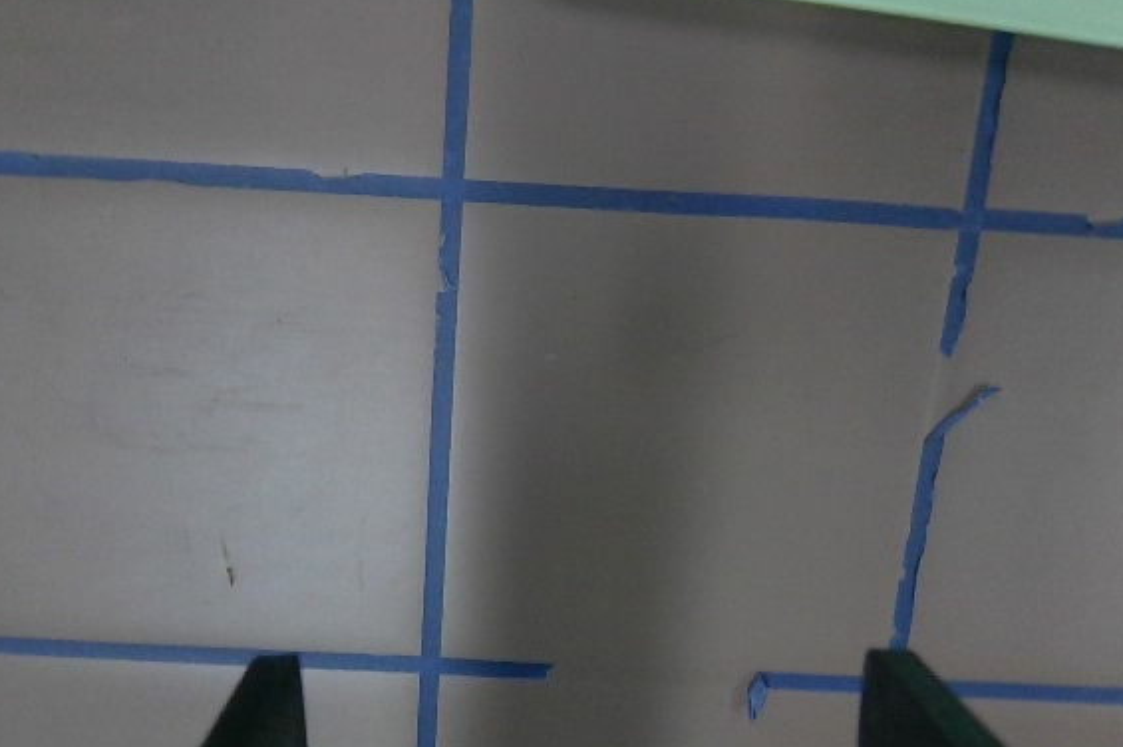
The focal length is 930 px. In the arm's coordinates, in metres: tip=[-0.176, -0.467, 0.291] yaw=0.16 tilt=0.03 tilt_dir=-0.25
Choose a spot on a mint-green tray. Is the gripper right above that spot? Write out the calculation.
Mint-green tray: pixel (1082, 6)
Where the gripper would land: (534, 398)
Offset right in the image ≈ 0.236 m
Offset up in the image ≈ 0.167 m
Image right, in the arm's axes = (cos(yaw), sin(yaw)) = (cos(0.16), sin(0.16)) = (0.987, 0.159)
Image up, in the arm's axes = (-sin(yaw), cos(yaw)) = (-0.159, 0.987)
Move = offset right × image right + offset up × image up = 0.236 × (0.987, 0.159) + 0.167 × (-0.159, 0.987) = (0.206, 0.202) m
Goal = tip + move = (-0.176, -0.467) + (0.206, 0.202) = (0.030, -0.265) m
Length of the move = √(0.206² + 0.202²) = 0.289 m
Lined up (within 0.02 m)? 0.289 ≥ 0.02, so no
